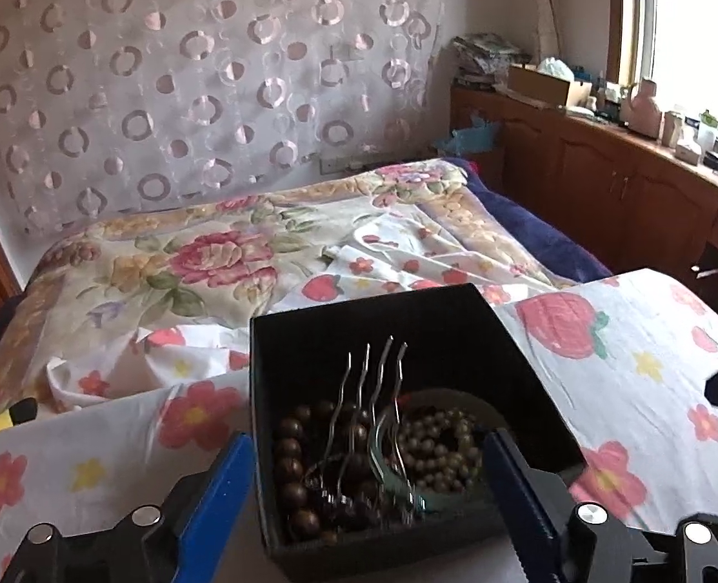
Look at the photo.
**Please tell me whether the flowered tabletop at <661, 386> or the surface at <347, 269> is farther from the camera. Answer in a sentence.**
Comparing the surface at <347, 269> and the flowered tabletop at <661, 386>, the more distant object is the surface at <347, 269>.

**Please tell me whether the surface at <67, 162> or the surface at <585, 268> is farther from the camera. Answer in a sentence.**
Comparing the surface at <585, 268> and the surface at <67, 162>, the more distant object is the surface at <67, 162>.

**Please tell me whether the surface at <506, 152> or the surface at <378, 346> is farther from the camera. Answer in a sentence.**
Comparing the surface at <378, 346> and the surface at <506, 152>, the more distant object is the surface at <506, 152>.

**Please tell me whether the surface at <168, 539> or the surface at <594, 403> is farther from the camera. Answer in a sentence.**
Comparing the surface at <594, 403> and the surface at <168, 539>, the more distant object is the surface at <594, 403>.

**I want to know how far the flowered tabletop at <661, 386> is from the surface at <168, 539>. Answer in a sentence.**
A string stretched from the flowered tabletop at <661, 386> to the surface at <168, 539> would measure 29.9 centimeters.

